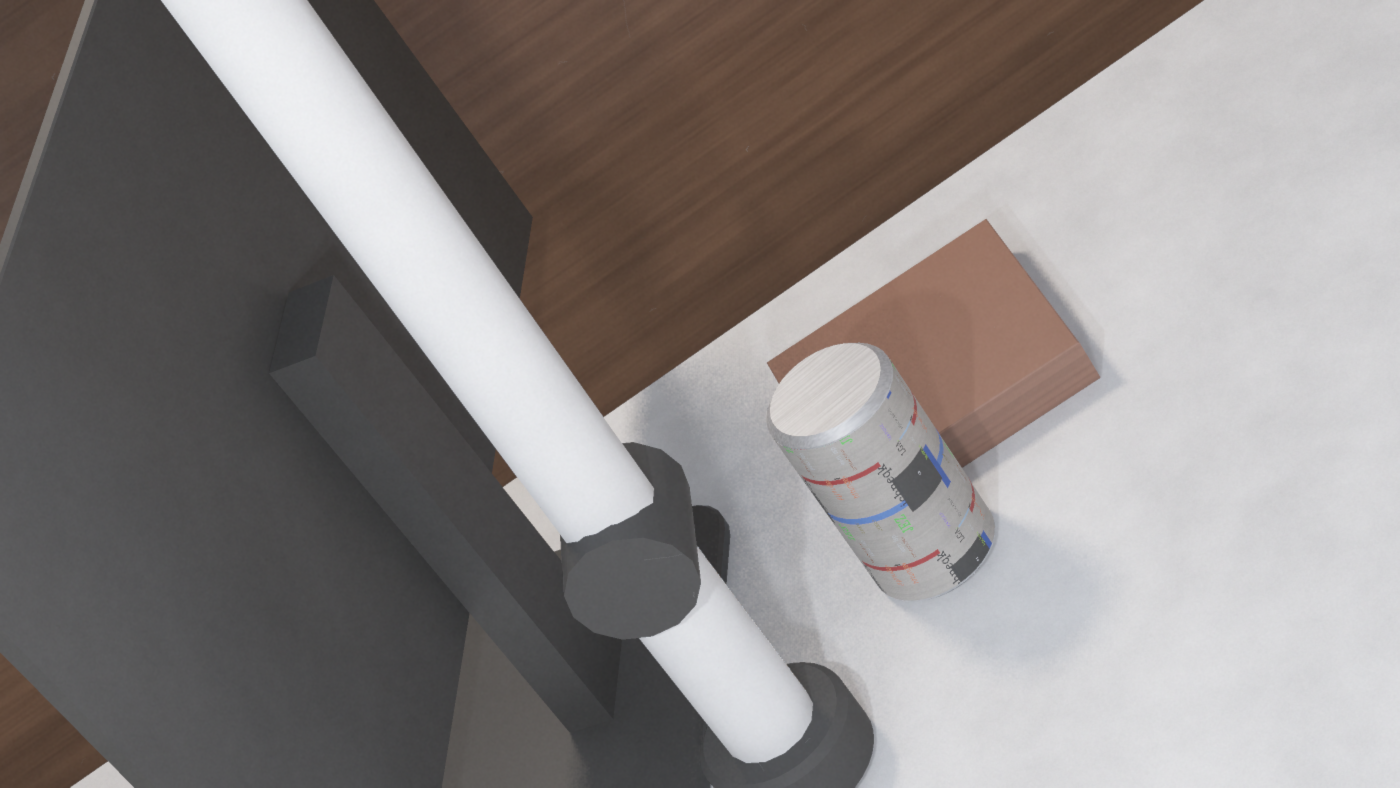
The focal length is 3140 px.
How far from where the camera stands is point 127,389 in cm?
130.5

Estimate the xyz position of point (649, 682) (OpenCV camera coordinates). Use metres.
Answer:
(-0.025, 0.144, 1.565)

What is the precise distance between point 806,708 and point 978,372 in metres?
0.22

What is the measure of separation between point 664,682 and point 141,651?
14.60 inches

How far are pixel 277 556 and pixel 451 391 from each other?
22.4 centimetres

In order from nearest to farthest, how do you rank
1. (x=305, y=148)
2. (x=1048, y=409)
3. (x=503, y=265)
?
(x=305, y=148), (x=1048, y=409), (x=503, y=265)

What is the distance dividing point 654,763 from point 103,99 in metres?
0.42

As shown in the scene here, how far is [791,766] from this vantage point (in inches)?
56.55

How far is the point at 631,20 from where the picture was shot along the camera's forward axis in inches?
73.45

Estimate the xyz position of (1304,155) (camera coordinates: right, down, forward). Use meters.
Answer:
(0.310, -0.122, 1.610)

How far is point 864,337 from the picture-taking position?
64.61 inches

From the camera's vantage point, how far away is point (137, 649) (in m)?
1.25

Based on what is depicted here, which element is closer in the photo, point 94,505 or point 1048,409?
point 94,505

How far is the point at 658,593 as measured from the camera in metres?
1.36

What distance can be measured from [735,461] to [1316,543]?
361 millimetres

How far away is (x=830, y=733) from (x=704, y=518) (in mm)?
220

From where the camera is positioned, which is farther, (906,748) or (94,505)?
(906,748)

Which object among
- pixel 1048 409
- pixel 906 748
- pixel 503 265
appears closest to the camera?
pixel 906 748

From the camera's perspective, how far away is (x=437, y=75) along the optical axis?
1.84m

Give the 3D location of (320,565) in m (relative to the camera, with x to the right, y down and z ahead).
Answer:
(-0.169, 0.076, 1.402)

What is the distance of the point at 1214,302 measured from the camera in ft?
5.14

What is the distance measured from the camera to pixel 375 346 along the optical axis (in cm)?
145.7
